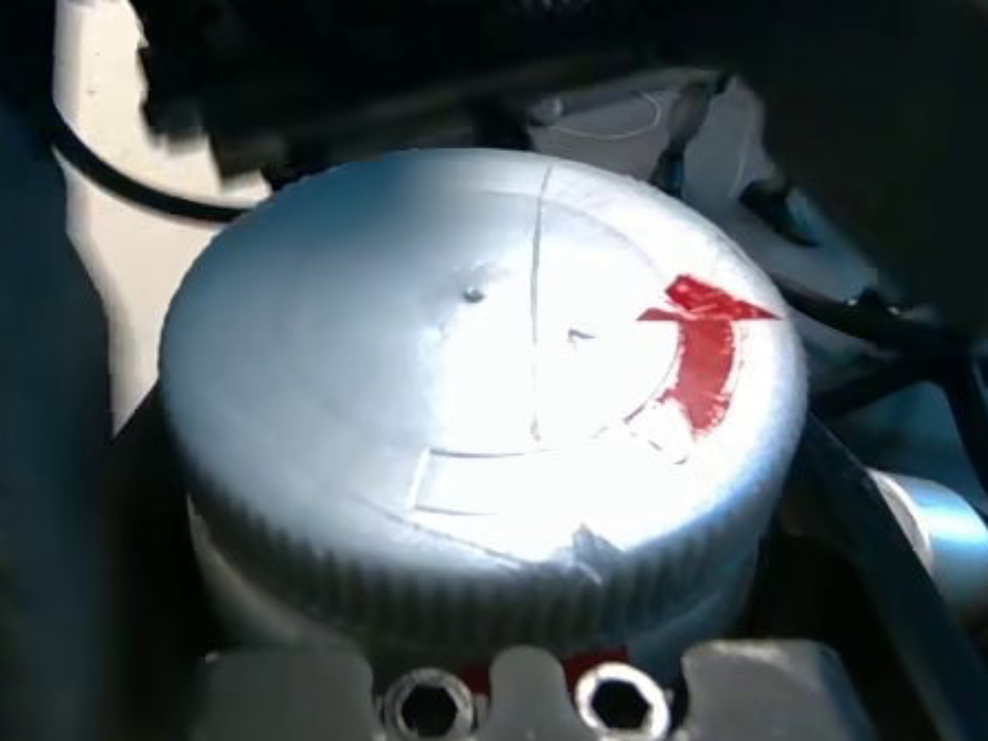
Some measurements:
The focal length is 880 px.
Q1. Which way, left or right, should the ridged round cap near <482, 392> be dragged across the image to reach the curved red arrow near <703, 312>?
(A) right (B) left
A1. (A)

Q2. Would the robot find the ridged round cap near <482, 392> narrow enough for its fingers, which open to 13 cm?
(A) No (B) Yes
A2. (B)

